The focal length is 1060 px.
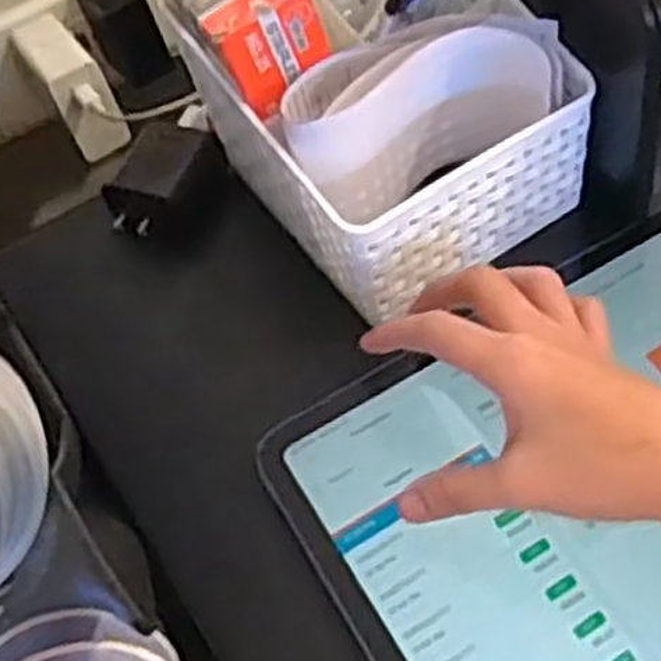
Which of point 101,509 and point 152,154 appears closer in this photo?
point 101,509

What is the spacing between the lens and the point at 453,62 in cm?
45.1

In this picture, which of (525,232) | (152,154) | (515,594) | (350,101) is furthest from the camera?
(152,154)

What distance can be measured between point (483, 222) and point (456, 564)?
0.486 feet

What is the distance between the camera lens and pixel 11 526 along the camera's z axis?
352 mm

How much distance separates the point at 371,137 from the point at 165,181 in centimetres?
12.3

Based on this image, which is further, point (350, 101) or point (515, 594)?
point (350, 101)

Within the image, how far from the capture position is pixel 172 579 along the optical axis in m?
0.431

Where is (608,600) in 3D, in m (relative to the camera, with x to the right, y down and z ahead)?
(0.102, 0.099, 0.385)

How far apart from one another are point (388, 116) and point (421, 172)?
49 mm

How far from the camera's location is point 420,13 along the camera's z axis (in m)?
0.448

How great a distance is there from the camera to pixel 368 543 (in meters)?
0.413

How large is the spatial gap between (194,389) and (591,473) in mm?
197

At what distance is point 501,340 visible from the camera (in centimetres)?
37.1

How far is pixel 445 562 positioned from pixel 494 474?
56 millimetres

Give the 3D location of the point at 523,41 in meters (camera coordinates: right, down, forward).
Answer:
(0.082, -0.123, 0.438)

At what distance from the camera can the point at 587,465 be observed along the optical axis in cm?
34.5

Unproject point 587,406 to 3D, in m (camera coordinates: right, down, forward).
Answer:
(0.087, 0.026, 0.350)

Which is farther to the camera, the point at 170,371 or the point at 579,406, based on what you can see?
the point at 170,371

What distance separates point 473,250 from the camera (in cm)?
47.2

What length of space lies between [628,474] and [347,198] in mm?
175

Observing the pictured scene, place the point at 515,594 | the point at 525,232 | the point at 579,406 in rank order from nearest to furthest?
the point at 579,406
the point at 515,594
the point at 525,232

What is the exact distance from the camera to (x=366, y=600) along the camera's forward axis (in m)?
0.401
